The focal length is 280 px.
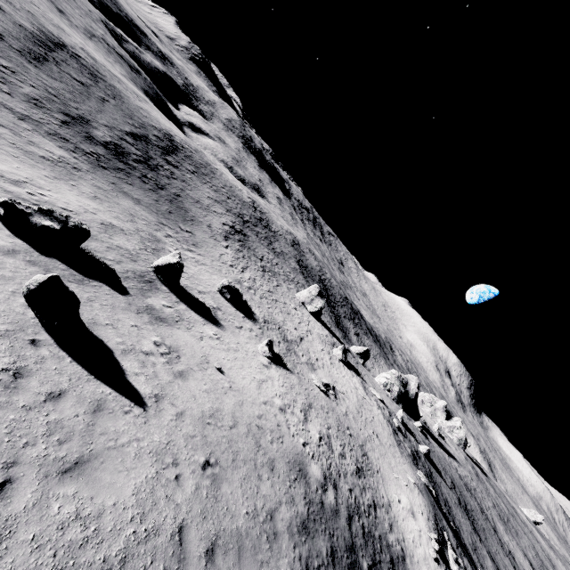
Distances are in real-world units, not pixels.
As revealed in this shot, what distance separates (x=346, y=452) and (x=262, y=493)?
39.0 ft

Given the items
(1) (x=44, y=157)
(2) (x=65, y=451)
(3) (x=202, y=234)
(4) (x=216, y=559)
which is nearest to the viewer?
(2) (x=65, y=451)

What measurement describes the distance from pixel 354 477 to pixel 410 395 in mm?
48534

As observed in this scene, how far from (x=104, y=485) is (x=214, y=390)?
6966 mm

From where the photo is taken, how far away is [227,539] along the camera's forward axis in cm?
823

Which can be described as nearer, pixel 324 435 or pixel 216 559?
pixel 216 559

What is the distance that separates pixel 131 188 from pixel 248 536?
33470mm

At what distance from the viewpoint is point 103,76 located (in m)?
46.0

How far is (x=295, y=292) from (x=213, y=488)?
4912cm

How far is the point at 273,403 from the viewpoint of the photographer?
17.8 m

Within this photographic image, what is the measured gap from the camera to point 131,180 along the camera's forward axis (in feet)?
108

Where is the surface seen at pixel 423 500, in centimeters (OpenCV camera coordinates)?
(1157, 1805, 2381)

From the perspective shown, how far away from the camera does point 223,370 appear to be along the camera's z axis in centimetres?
1638

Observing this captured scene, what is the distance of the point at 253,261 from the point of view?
50.0m

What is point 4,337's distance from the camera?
25.6 ft

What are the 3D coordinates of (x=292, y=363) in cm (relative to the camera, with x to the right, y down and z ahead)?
(73, 763, 2758)

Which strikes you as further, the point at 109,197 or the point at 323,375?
the point at 323,375

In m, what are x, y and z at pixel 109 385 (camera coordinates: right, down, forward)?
(-5.64, 3.21, 9.13)

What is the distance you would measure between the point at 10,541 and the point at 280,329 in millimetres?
29019

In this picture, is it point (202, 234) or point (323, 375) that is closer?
point (323, 375)

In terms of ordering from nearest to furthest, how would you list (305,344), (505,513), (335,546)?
(335,546) < (305,344) < (505,513)

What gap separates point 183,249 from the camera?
104ft

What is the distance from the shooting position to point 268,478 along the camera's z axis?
460 inches
